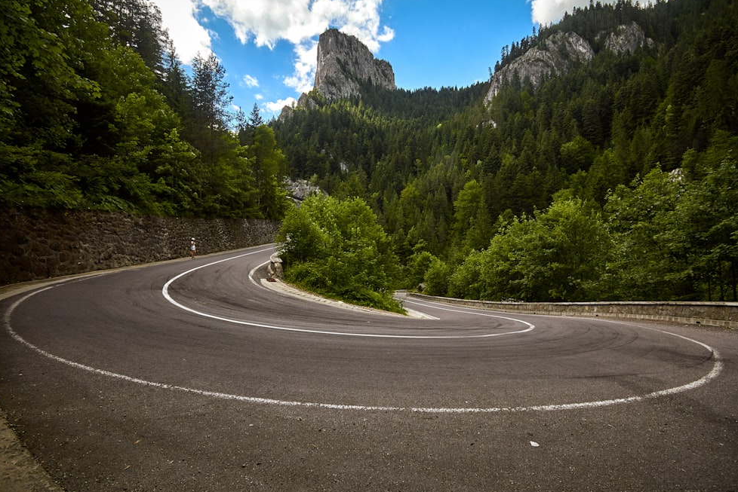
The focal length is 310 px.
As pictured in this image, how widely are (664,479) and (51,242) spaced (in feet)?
62.0

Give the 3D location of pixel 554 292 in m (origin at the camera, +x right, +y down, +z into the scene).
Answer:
(12.88, 3.26, 21.78)

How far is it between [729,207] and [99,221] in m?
26.7

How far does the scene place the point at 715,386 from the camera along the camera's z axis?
4275 millimetres

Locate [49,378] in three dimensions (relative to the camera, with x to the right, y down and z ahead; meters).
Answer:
(-3.93, 1.63, 3.87)

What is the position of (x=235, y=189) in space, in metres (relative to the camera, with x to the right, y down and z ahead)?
(-12.34, -5.21, 28.97)

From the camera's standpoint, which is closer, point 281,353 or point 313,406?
point 313,406

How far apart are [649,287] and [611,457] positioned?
16.4 metres

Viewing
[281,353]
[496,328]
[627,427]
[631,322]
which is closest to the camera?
[627,427]

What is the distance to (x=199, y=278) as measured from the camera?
1354 centimetres

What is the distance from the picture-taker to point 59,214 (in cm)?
1356

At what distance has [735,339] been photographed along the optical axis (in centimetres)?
757

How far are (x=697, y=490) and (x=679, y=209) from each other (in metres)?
14.6

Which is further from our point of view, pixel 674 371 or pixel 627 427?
pixel 674 371

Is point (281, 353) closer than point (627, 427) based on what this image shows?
No

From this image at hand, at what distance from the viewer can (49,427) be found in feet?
9.37

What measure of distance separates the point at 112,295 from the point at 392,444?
407 inches

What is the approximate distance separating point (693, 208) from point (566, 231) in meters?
11.0

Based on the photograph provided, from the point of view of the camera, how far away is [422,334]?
7.57 metres

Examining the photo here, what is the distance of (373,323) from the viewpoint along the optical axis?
341 inches

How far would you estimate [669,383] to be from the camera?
4.33 meters

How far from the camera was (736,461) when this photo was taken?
2.61m

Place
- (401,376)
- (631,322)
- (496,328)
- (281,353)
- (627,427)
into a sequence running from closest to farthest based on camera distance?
1. (627,427)
2. (401,376)
3. (281,353)
4. (496,328)
5. (631,322)
